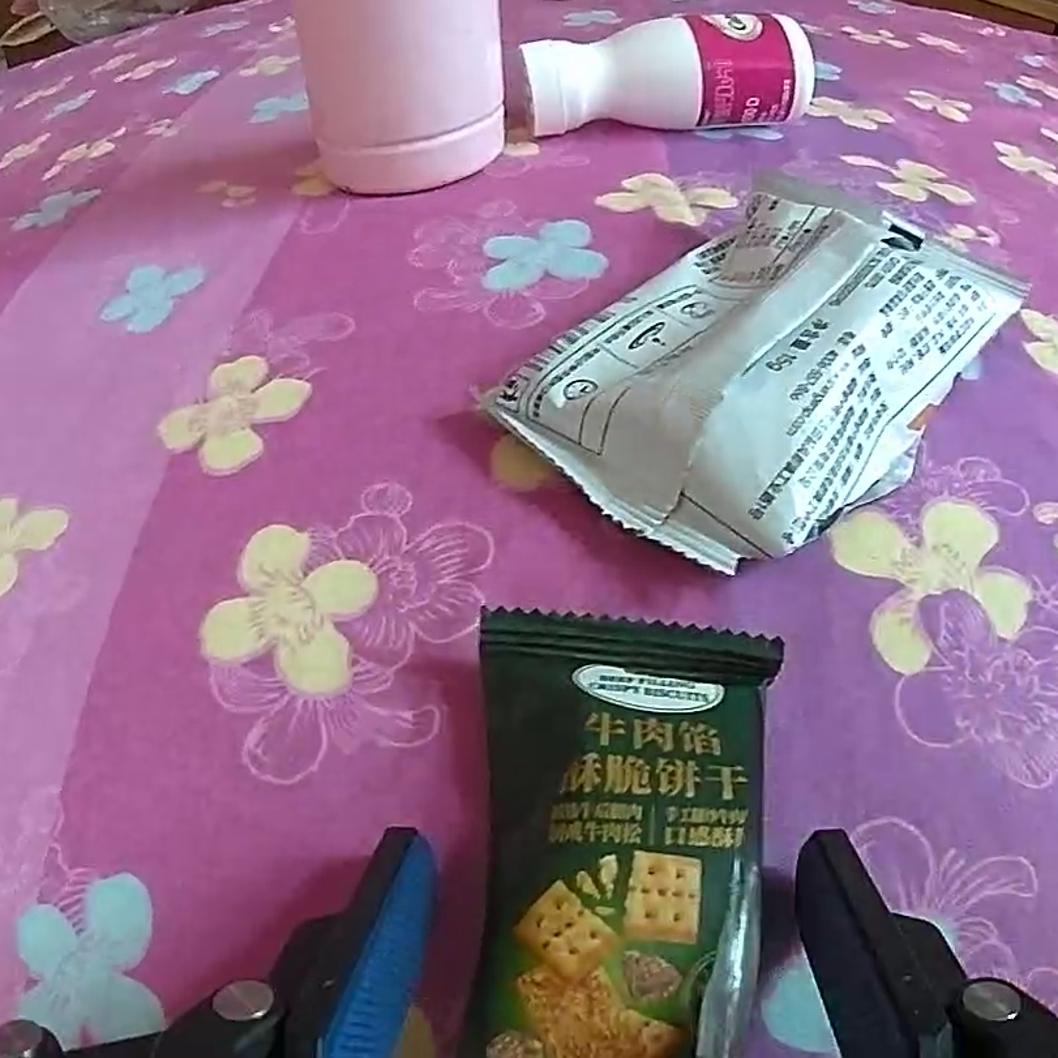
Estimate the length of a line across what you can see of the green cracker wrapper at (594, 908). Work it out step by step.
Actual span ≈ 3.8 cm
Edge pixels: (486, 895), (756, 928)
Span in pixels = √((756 - 486)² + (928 - 895)²) = 272 px
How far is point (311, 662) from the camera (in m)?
0.14
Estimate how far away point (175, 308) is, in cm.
20.4
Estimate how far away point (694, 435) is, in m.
0.15
